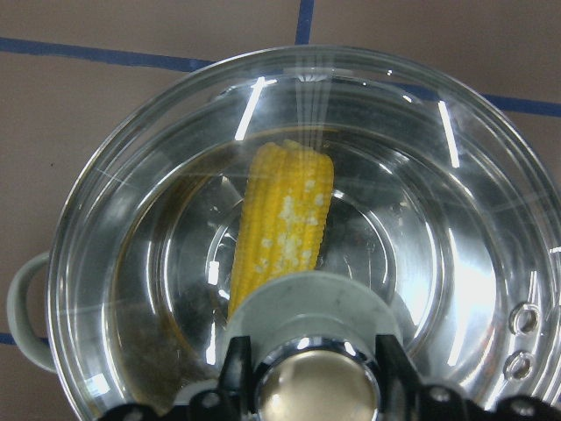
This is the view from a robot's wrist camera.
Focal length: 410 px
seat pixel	Not in this picture.
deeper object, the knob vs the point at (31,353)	The point at (31,353).
